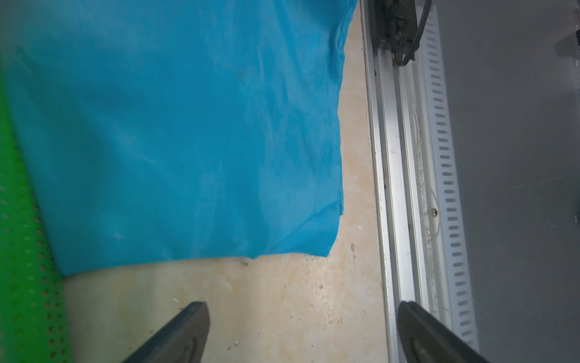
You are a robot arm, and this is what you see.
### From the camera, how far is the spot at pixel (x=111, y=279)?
Approx. 0.159 metres.

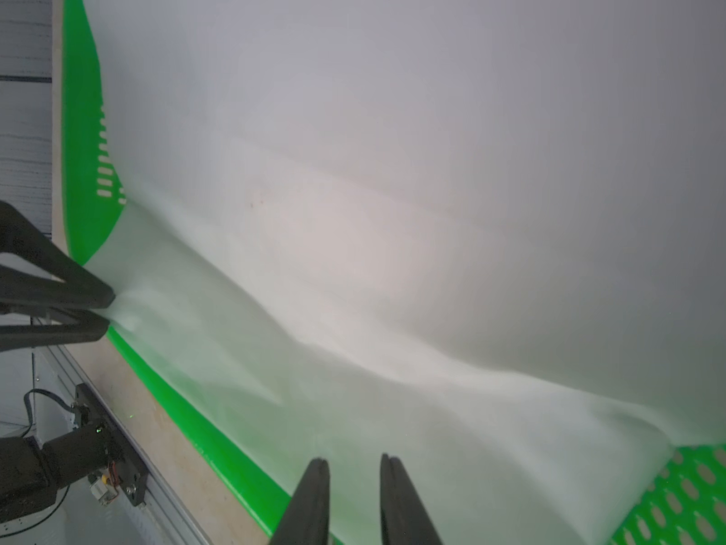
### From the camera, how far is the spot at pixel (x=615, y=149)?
Approx. 0.094 metres.

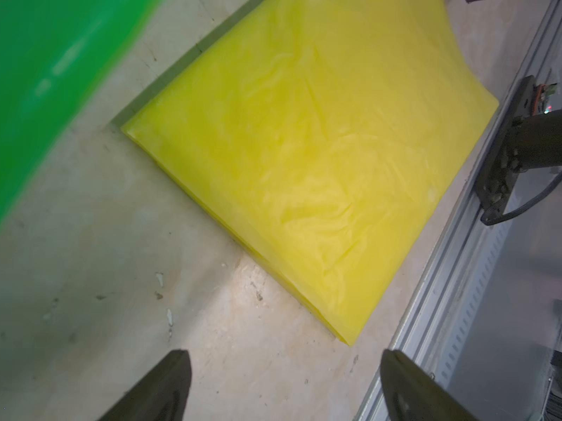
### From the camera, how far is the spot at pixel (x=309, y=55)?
Approx. 0.151 metres.

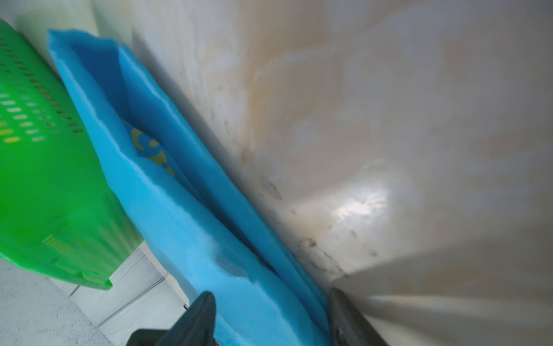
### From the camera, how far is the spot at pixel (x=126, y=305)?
Approx. 0.652 metres.

